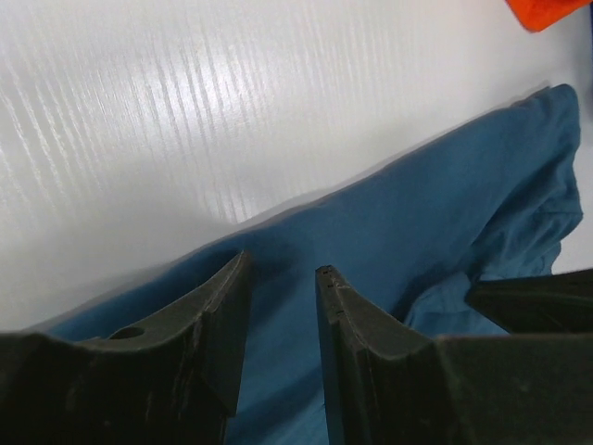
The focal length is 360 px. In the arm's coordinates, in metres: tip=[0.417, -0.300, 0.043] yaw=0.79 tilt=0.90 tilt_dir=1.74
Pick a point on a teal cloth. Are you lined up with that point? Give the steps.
Teal cloth: at (417, 213)
Going straight down, the gripper lands at: (272, 267)
Gap right in the image ≈ 0.096 m
Gap up in the image ≈ 0.014 m
Image right, in the arm's axes = (cos(yaw), sin(yaw)) = (cos(0.79), sin(0.79)) = (0.704, 0.710)
Image up, in the arm's axes = (-sin(yaw), cos(yaw)) = (-0.710, 0.704)
Move = gap right × image right + gap up × image up = 0.096 × (0.704, 0.710) + 0.014 × (-0.710, 0.704) = (0.058, 0.078) m
Goal = tip + move = (0.417, -0.300) + (0.058, 0.078) = (0.475, -0.222) m
Length of the move = √(0.058² + 0.078²) = 0.097 m
Lined up (within 0.02 m)? 0.097 ≥ 0.02, so no
